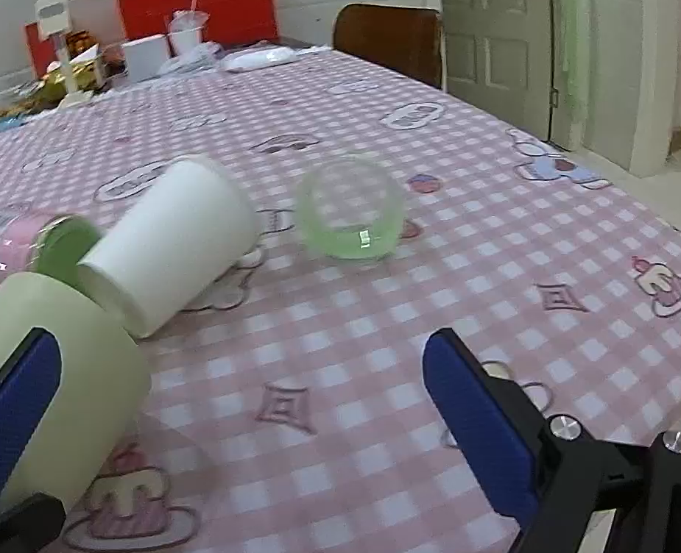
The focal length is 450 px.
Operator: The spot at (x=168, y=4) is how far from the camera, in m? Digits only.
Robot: 0.932
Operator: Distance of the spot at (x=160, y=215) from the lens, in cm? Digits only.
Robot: 21.4
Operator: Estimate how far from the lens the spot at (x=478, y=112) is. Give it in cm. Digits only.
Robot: 47.6
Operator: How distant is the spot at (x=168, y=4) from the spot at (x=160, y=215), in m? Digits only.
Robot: 1.019
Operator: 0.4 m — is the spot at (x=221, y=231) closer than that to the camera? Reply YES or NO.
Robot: YES
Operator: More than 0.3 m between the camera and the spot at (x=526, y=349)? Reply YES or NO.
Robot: NO
